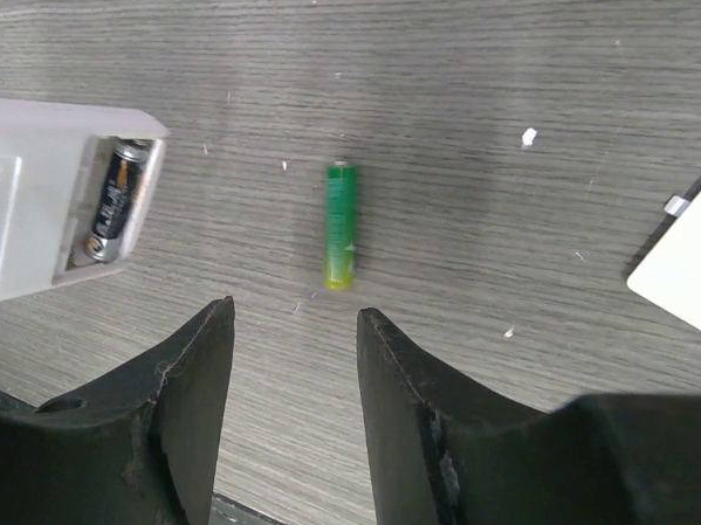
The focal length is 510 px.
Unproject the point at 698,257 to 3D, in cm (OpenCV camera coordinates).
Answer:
(9.1, -0.1, 14.1)

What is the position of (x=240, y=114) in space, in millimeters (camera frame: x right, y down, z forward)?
(-40, -54, 181)

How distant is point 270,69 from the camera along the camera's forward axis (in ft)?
0.56

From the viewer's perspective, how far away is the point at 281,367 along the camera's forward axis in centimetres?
21.1

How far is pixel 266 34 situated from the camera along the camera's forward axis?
16.8 centimetres

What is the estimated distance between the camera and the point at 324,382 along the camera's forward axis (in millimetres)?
205

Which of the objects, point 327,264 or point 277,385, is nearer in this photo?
point 327,264

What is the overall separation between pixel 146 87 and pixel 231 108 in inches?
1.59

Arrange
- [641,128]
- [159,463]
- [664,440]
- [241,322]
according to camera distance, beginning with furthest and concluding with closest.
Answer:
[241,322] → [641,128] → [159,463] → [664,440]

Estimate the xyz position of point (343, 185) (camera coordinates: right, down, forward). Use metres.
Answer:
(-0.003, -0.025, 0.168)

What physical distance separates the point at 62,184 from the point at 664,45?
0.15m

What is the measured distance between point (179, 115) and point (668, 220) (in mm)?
165

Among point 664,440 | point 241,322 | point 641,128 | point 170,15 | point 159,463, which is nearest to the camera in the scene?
point 664,440

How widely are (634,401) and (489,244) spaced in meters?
0.13

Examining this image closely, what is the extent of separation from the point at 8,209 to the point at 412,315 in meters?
0.13

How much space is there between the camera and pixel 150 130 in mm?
142

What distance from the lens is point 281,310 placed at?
202mm

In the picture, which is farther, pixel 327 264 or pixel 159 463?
pixel 327 264

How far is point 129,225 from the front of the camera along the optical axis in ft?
0.51

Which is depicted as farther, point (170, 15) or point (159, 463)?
point (170, 15)

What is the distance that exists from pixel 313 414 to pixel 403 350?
0.12 meters

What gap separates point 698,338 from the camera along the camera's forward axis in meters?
0.15

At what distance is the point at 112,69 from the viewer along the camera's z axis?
19.6 cm
